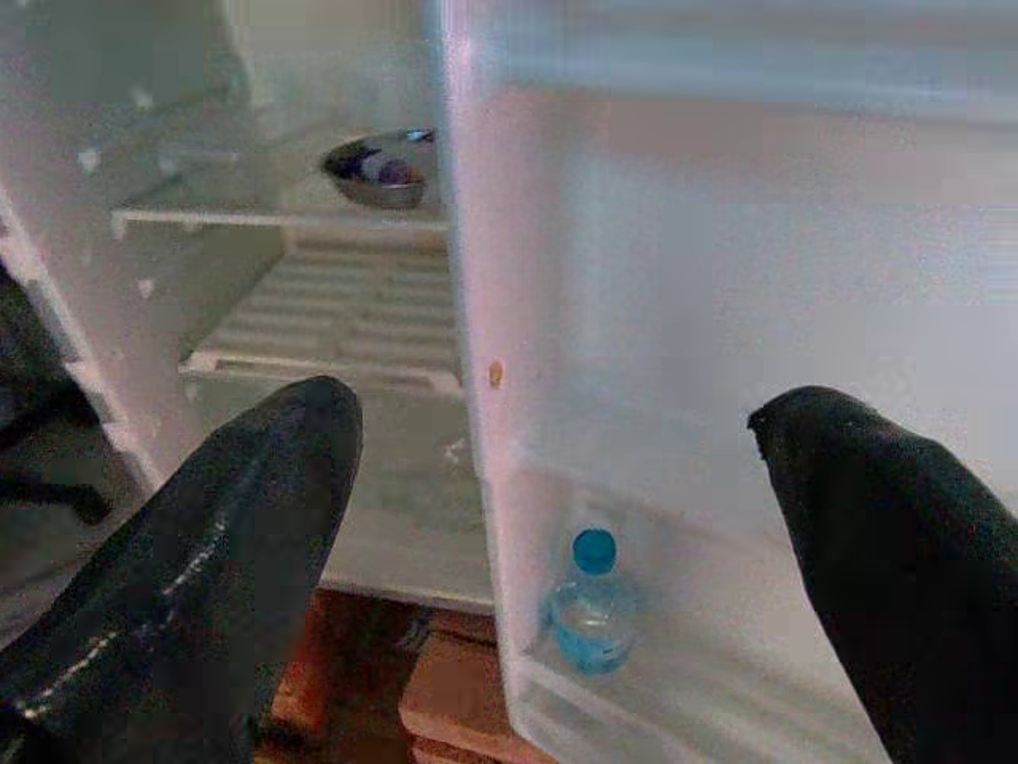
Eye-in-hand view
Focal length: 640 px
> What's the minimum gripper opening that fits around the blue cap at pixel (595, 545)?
29 millimeters
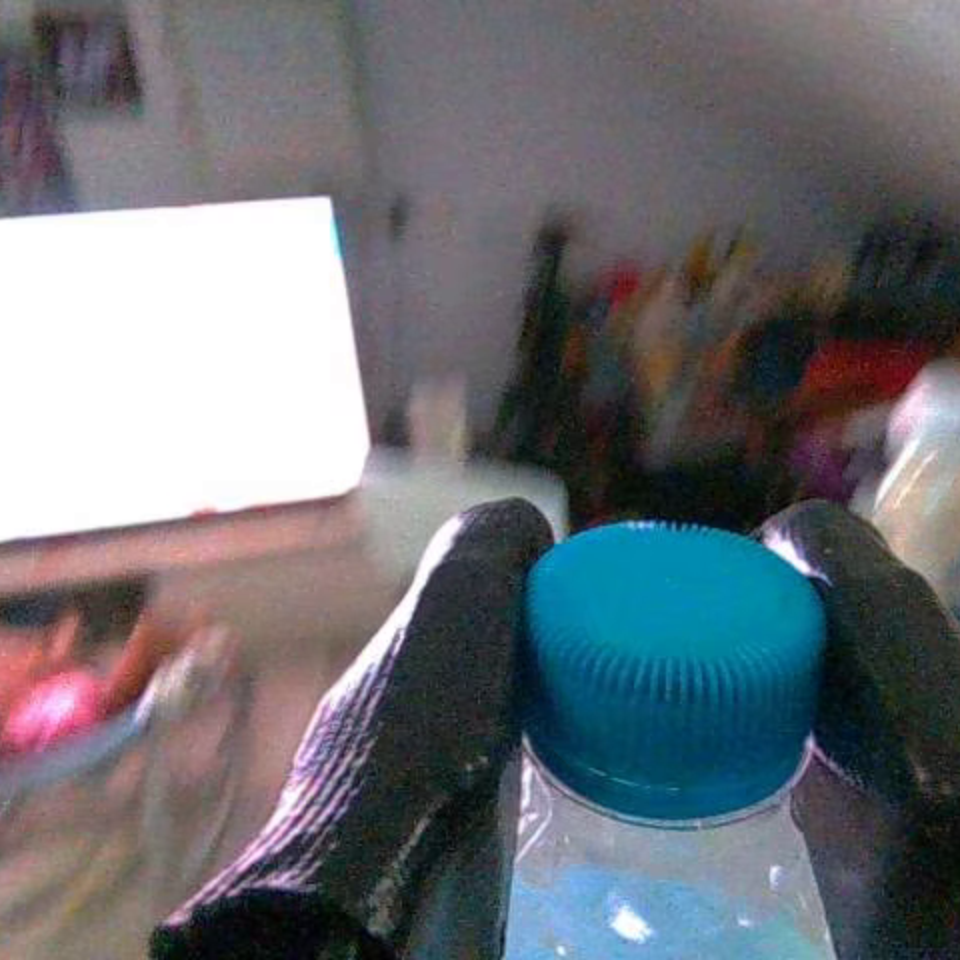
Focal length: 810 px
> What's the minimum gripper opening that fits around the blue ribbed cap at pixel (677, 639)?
26 millimeters
